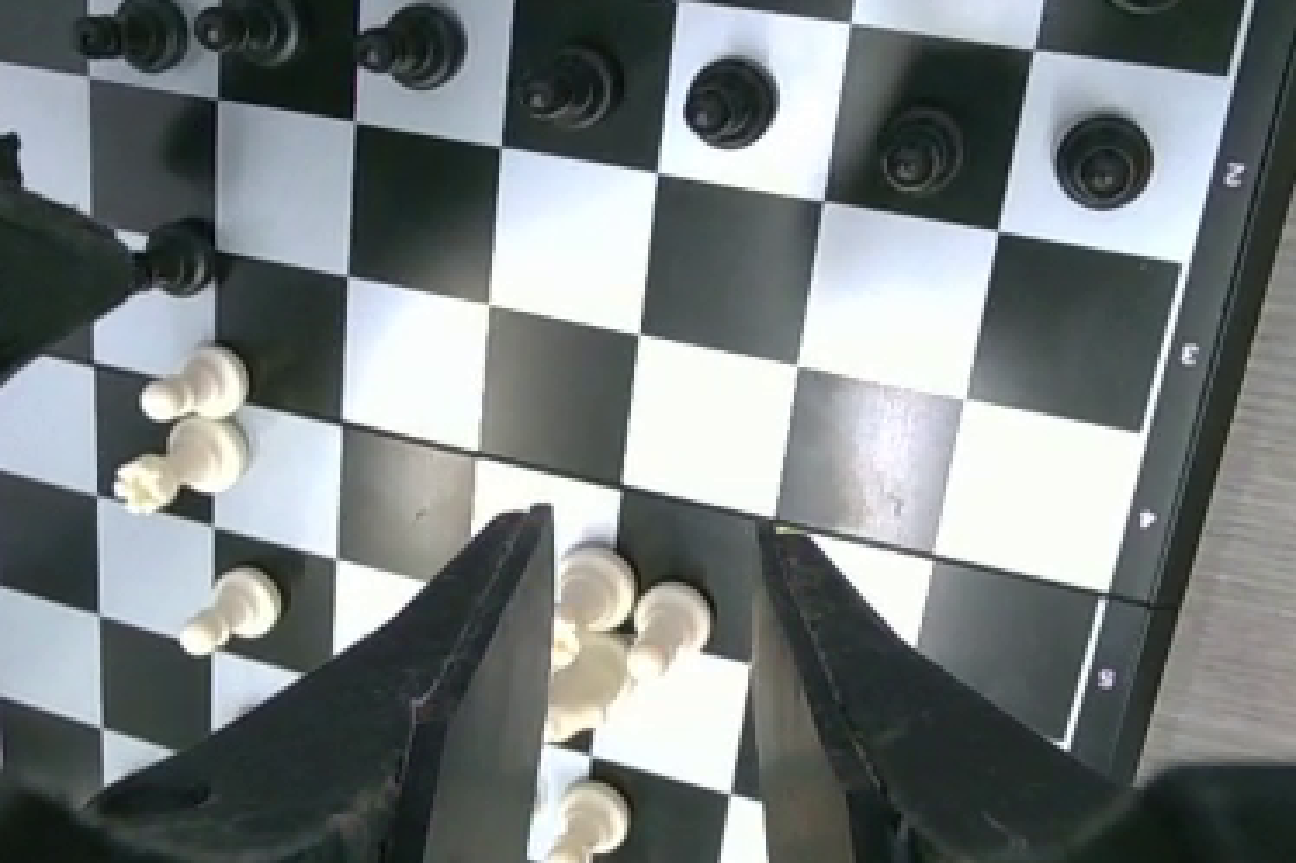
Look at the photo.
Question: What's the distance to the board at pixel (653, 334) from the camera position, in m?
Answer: approx. 0.263 meters

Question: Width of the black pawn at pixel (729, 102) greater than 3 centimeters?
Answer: no

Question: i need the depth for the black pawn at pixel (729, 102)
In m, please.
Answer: approx. 0.234 meters

